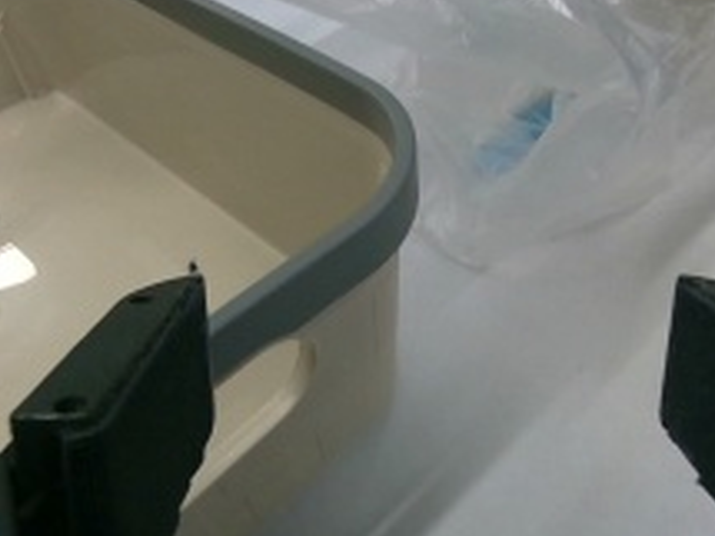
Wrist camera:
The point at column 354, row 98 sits 178 millimeters from the camera.
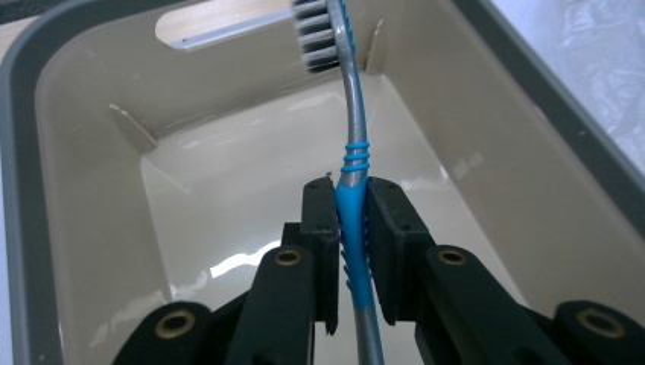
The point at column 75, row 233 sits 121 millimeters from the camera.
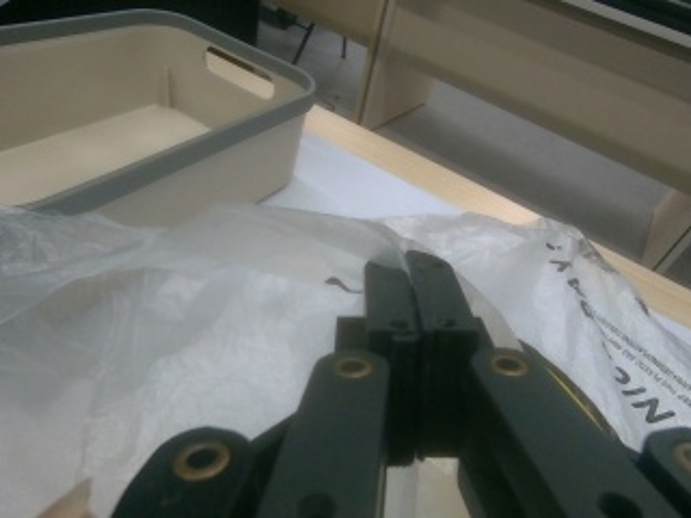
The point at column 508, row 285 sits 269 millimeters from the camera.
